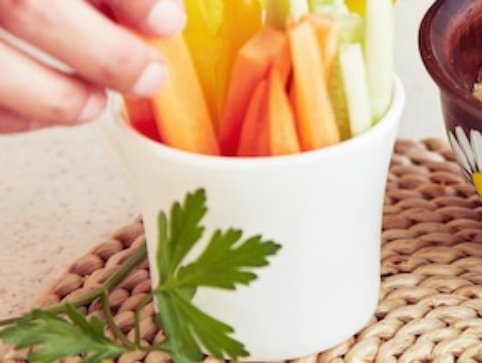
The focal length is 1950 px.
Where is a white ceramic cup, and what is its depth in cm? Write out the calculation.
Pixel: (278, 213)
Endpoints: (98, 127), (378, 283)
Size in the image = √((378 − 98)² + (283 − 127)²) = 321 px
Physical size ≈ 10.7 cm
Depth = focal length × physical size / size in the image = 1950 × 10.7 / 321 = 65.0 cm
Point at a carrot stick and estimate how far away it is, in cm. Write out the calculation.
Pixel: (313, 80)
Endpoints: (311, 14), (314, 149)
Size in the image = √((314 − 311)² + (149 − 14)²) = 135 px
Physical size ≈ 4.3 cm
Depth = focal length × physical size / size in the image = 1950 × 4.3 / 135 = 62.1 cm
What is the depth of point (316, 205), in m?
0.643
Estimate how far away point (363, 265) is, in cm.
67.7
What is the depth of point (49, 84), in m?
0.611
